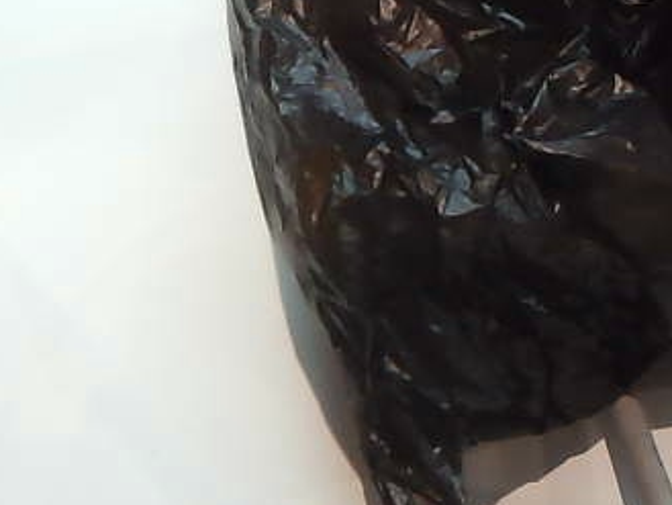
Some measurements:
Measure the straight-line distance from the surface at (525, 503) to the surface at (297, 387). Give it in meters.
approx. 0.065 m
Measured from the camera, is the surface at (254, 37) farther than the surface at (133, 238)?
no
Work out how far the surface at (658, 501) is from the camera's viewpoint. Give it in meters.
approx. 0.196 m
